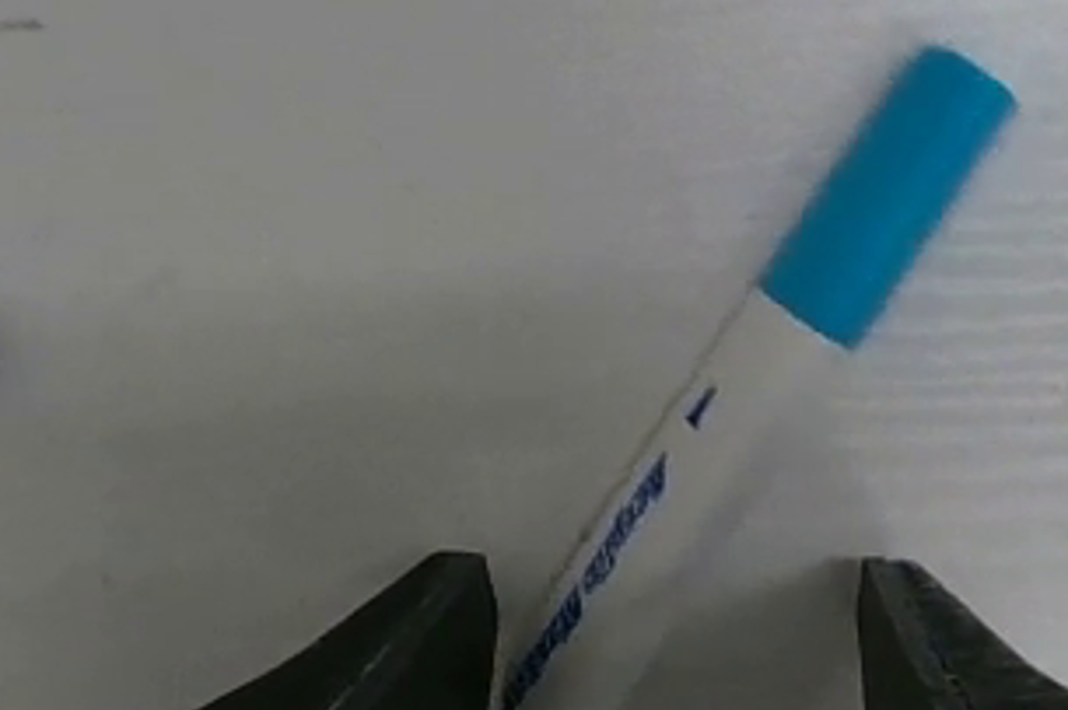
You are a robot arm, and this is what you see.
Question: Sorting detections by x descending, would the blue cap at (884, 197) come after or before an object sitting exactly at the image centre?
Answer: before

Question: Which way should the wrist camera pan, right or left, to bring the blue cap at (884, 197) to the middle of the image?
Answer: right

